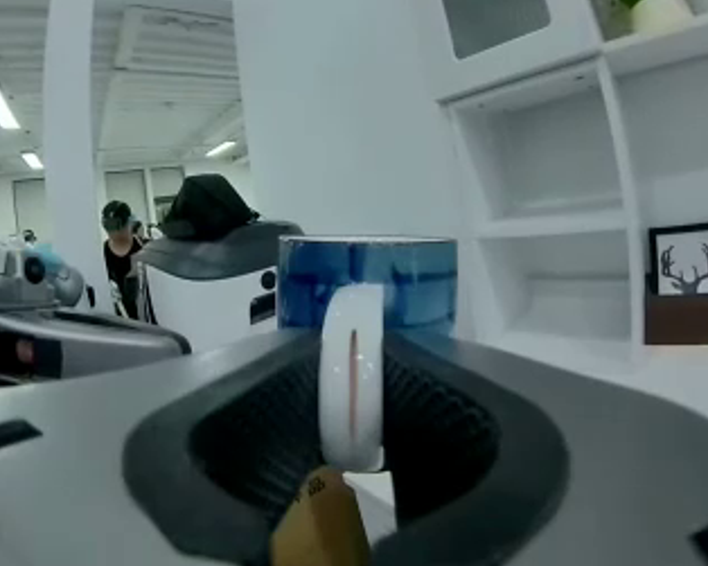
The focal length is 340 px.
> I want to know how far the spot at (161, 1) is from the camera.
A. 132 cm
B. 271 cm
A. 132 cm
> Could you check which is nearer to the camera, the spot at (273, 197) or the cup at (366, 271)?
A. the spot at (273, 197)
B. the cup at (366, 271)
B. the cup at (366, 271)
> How much is the distance from the spot at (321, 125) to the cup at (366, 271)?
A. 123 cm
B. 75 cm
A. 123 cm
> When you look at this photo, can you tell me which of the two, the spot at (321, 400) or the spot at (321, 125), is positioned farther away from the camera that took it?
A. the spot at (321, 400)
B. the spot at (321, 125)
B. the spot at (321, 125)
> Report the depth value at the spot at (616, 375).
A. 50 cm
B. 34 cm
A. 50 cm
